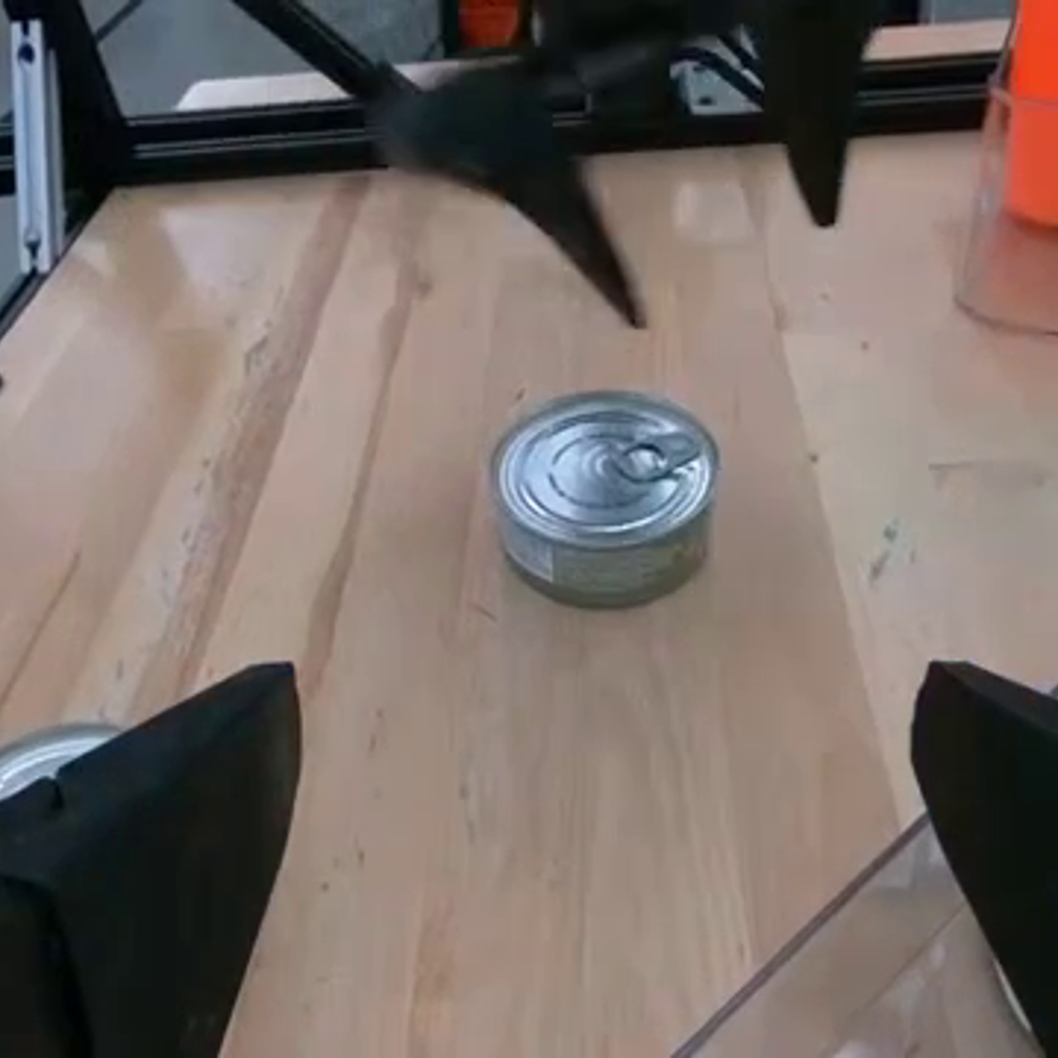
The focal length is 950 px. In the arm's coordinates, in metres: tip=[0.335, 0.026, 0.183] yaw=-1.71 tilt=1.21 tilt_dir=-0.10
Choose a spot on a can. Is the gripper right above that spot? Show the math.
Can: pixel (606, 459)
Where the gripper would land: below the picture
Offset right in the picture ≈ 0.011 m
Offset up in the picture ≈ 0.211 m
Picture right, in the arm's axes = (cos(yaw), sin(yaw)) = (cos(-1.71), sin(-1.71)) = (-0.139, -0.990)
Picture up, in the arm's axes = (-sin(yaw), cos(yaw)) = (0.990, -0.139)
Move = offset right * picture right + offset up * picture up = 0.011 * (-0.139, -0.990) + 0.211 * (0.990, -0.139) = (0.207, -0.040) m
Goal = tip + move = (0.335, 0.026) + (0.207, -0.040) = (0.542, -0.014) m
Distance to move = sqrt(0.207^2 + (-0.040)^2) = 0.211 m
Lined up (within 0.02 m)? 0.211 >= 0.02, so no
